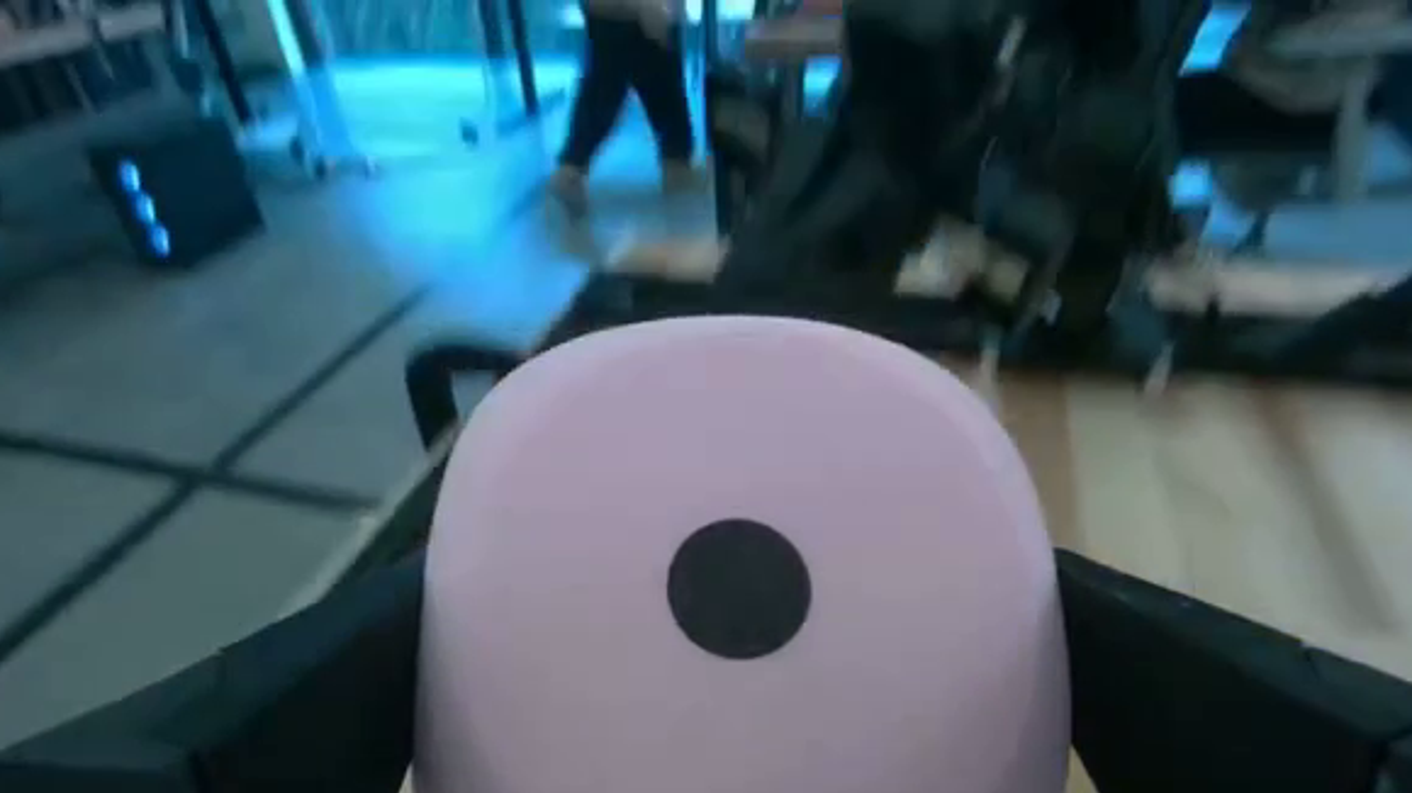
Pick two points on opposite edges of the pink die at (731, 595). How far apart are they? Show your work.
Actual size ≈ 7.5 cm
Edges: (427, 595), (1055, 595)
Size in pixels = 1055 − 427 = 628 px
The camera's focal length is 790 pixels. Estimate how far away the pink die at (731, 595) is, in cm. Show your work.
Depth = focal length × actual size / size in pixels = 790 × 7.5 / 628 = 9.4 cm
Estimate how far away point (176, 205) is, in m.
3.083
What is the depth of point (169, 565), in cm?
176.0
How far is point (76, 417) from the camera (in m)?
2.308
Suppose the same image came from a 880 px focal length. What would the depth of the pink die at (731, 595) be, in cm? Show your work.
Depth = focal length × actual size / size in pixels = 880 × 7.5 / 628 = 10.5 cm
